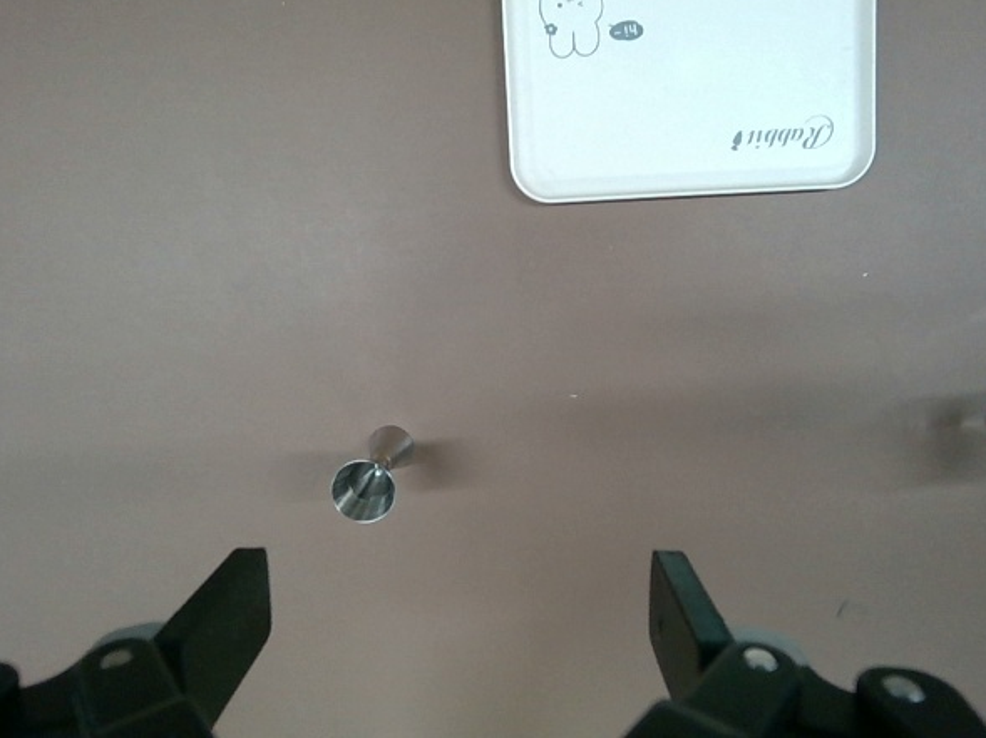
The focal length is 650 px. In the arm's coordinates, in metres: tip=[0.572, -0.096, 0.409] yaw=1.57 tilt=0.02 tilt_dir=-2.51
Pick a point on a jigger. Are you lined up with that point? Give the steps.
Jigger: at (364, 486)
Going straight down, the gripper lands at: (496, 381)
Offset right in the image ~ -0.097 m
Offset up in the image ~ -0.064 m
Image right, in the arm's axes = (cos(yaw), sin(yaw)) = (cos(1.57), sin(1.57)) = (0.001, 1.000)
Image up, in the arm's axes = (-sin(yaw), cos(yaw)) = (-1.000, 0.001)
Move = offset right * image right + offset up * image up = -0.097 * (0.001, 1.000) + (-0.064) * (-1.000, 0.001) = (0.064, -0.097) m
New position = tip + move = (0.572, -0.096) + (0.064, -0.097) = (0.636, -0.193) m
Length of the move = sqrt(0.064**2 + (-0.097)**2) = 0.116 m
Lined up (within 0.02 m)? 0.116 >= 0.02, so no
